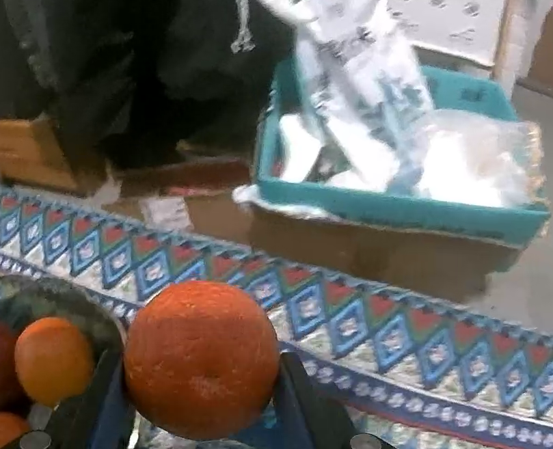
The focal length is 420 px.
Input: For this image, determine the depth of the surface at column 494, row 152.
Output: I'd say 44.7 centimetres.
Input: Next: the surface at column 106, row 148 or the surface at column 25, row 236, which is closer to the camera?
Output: Pretty sure it's the surface at column 25, row 236.
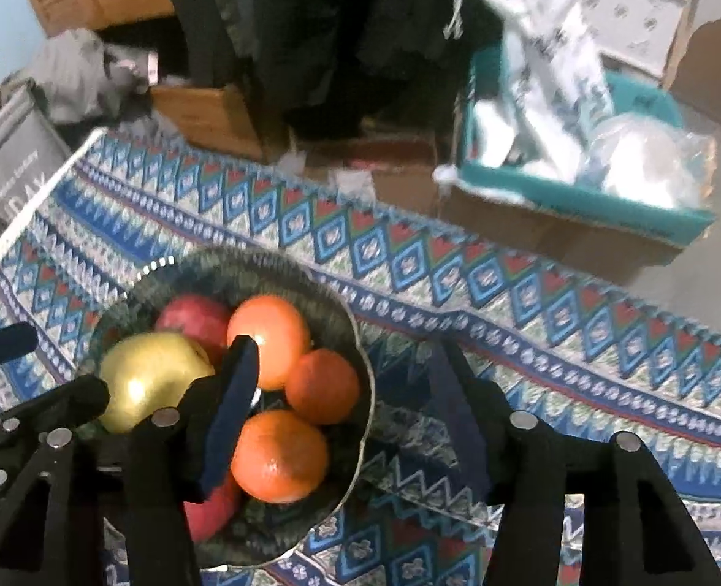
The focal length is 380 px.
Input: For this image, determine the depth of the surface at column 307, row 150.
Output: I'd say 75.4 centimetres.
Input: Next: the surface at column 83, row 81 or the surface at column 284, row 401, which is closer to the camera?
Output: Pretty sure it's the surface at column 284, row 401.
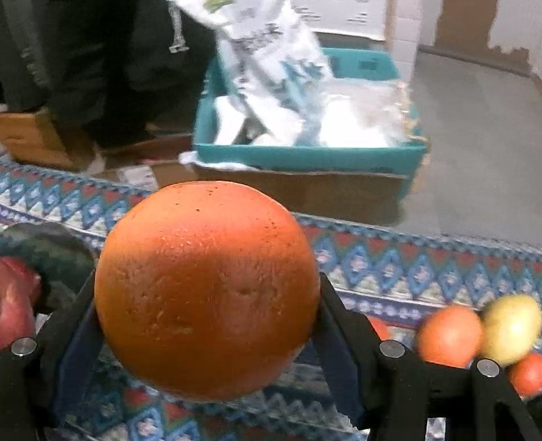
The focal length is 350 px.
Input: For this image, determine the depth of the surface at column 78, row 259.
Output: I'd say 36.6 centimetres.
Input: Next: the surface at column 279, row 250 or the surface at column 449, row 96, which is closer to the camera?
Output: Pretty sure it's the surface at column 279, row 250.
